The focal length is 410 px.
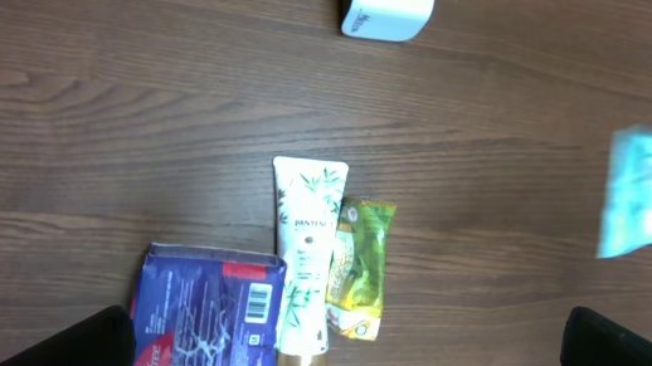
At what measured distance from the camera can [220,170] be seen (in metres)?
0.407

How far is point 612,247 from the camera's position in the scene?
53.5 cm

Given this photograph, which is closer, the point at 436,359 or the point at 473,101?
the point at 436,359

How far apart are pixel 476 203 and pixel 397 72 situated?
0.595ft

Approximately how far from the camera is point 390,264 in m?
0.447

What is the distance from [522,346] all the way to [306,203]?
1.067 feet

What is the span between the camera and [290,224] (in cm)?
39.6

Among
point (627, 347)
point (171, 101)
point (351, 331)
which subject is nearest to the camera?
point (627, 347)

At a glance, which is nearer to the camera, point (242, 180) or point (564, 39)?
point (242, 180)

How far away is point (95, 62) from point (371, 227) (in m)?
0.300

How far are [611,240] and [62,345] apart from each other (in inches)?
24.98

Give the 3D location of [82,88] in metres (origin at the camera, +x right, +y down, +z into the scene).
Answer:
(-0.223, -0.086, 0.381)

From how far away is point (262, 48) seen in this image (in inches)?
16.87

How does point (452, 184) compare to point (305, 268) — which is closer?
point (305, 268)

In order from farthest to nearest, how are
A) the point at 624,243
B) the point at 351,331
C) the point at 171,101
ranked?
the point at 624,243
the point at 171,101
the point at 351,331

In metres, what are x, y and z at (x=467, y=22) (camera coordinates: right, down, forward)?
(0.176, -0.200, 0.500)

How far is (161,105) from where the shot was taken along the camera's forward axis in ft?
1.304

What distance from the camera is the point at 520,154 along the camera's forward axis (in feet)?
1.659

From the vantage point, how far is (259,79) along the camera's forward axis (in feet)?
1.394

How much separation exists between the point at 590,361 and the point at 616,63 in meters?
0.645

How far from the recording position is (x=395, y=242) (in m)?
0.451

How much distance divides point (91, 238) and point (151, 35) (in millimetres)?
199

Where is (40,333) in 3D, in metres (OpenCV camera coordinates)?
(-0.244, 0.130, 0.356)
